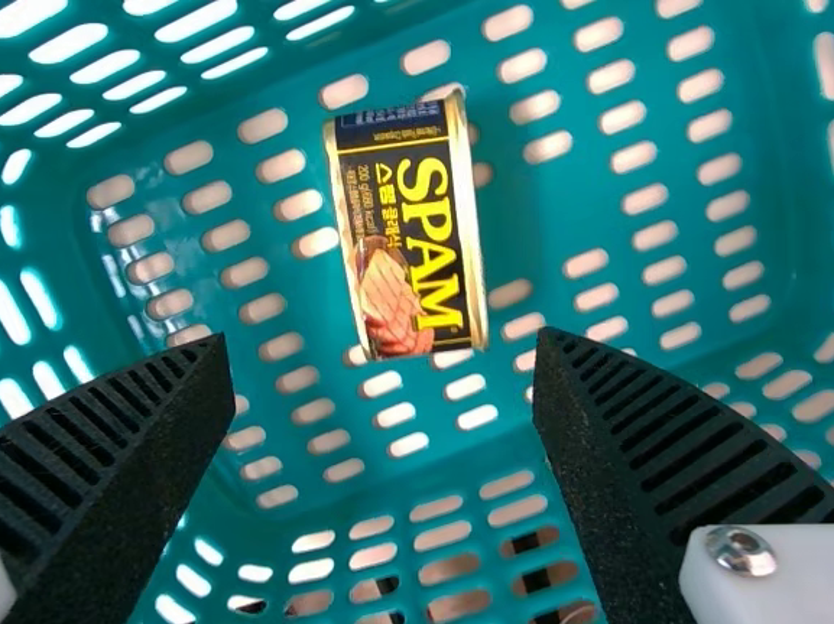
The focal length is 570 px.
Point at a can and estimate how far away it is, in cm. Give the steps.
Pixel: (399, 162)
Endpoints: (392, 107), (431, 351)
Span in pixels = sqrt((431 - 392)**2 + (351 - 107)**2) = 247 px
Physical span ~ 9.0 cm
Depth = focal length * physical span / span in pixels = 570 * 9.0 / 247 = 20.8 cm
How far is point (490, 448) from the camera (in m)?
0.282
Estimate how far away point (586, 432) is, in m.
0.100
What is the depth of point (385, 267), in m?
0.207
